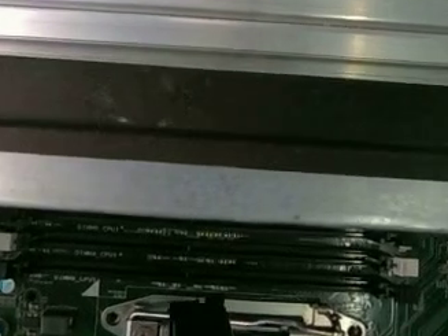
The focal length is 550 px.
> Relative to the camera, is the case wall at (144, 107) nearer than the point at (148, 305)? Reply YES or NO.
YES
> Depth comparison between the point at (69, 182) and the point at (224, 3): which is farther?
the point at (224, 3)
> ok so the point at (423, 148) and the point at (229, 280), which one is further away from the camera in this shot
the point at (229, 280)
